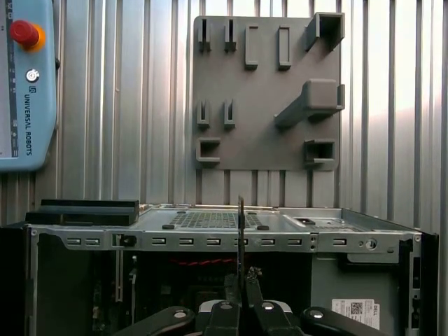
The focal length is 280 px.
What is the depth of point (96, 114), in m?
0.39
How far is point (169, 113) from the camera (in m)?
0.39
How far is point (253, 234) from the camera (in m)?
0.22
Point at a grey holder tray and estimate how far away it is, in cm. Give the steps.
Pixel: (268, 90)
Endpoints: (267, 17), (267, 169)
Span in pixels = 169 - 17 = 152 px
Real span: about 21.5 cm
Depth = focal length * real span / span in pixels = 280 * 21.5 / 152 = 39.6 cm
